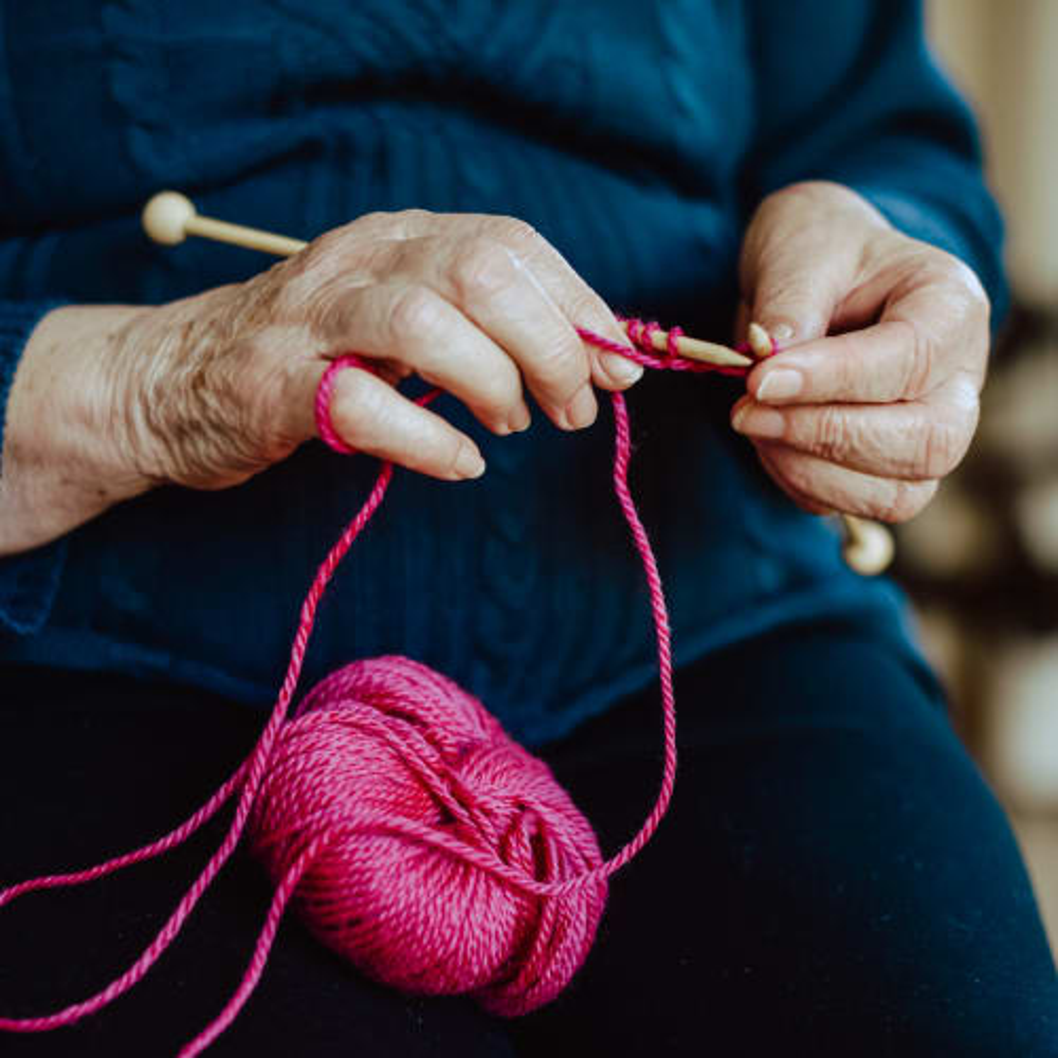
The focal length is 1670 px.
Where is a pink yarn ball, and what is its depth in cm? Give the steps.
Position in the image: (428, 838)
Endpoints: (301, 707), (563, 987)
Span in the image = √((563 − 301)² + (987 − 707)²) = 383 px
Actual span ≈ 12.5 cm
Distance from the camera = focal length × actual span / span in the image = 1670 × 12.5 / 383 = 54.5 cm
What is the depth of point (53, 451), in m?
0.598
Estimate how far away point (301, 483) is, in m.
0.633
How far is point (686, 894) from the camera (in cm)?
59.3
